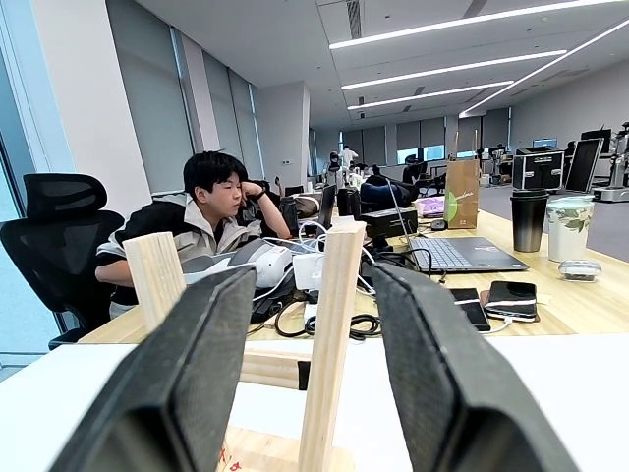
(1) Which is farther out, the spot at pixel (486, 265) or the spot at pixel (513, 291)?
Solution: the spot at pixel (486, 265)
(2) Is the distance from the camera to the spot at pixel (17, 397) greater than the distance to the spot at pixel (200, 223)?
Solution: no
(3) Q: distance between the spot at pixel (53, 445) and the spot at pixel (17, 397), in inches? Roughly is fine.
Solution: roughly 7 inches
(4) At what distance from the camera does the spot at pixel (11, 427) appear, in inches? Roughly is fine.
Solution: roughly 15 inches
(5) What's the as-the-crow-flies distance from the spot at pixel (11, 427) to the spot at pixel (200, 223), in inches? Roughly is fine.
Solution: roughly 30 inches
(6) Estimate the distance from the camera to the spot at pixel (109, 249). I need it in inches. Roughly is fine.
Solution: roughly 37 inches
